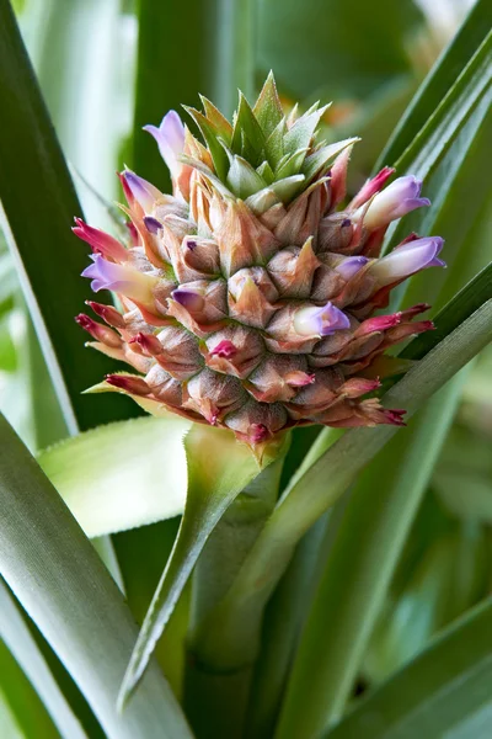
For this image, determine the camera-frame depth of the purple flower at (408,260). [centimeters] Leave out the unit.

28.7

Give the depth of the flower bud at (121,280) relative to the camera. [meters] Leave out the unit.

0.287

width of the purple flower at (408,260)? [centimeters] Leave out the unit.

0.8

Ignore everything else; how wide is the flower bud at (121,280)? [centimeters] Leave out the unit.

0.7

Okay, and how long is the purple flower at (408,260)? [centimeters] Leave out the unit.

2.0

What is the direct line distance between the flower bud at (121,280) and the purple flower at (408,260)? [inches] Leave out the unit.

2.9

